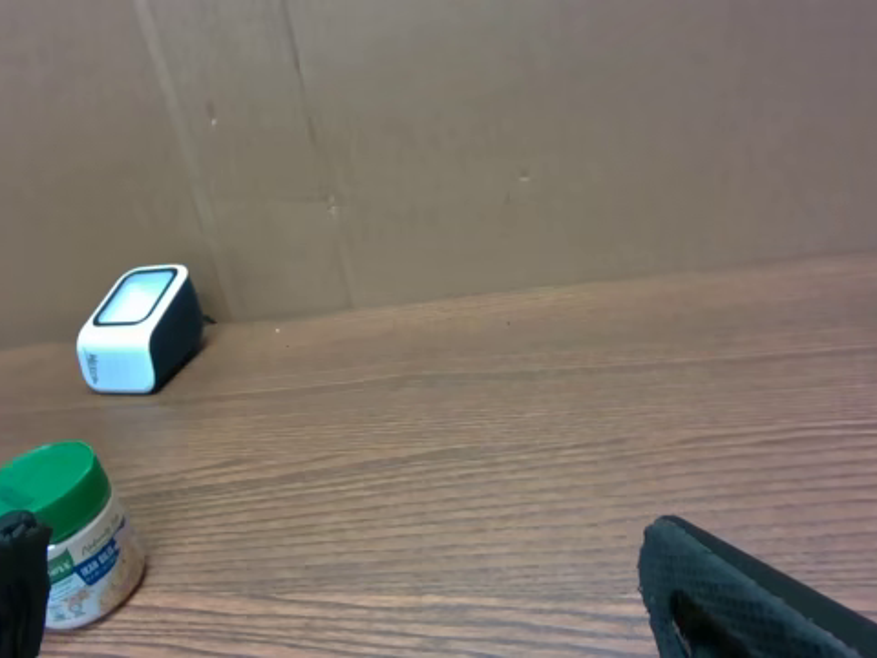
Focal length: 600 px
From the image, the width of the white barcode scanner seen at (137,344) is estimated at 14.1 centimetres.
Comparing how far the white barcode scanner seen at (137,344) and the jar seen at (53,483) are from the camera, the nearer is the jar.
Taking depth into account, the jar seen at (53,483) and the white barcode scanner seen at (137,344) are 25.0 centimetres apart.
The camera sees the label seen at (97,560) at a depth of 32.0 centimetres.
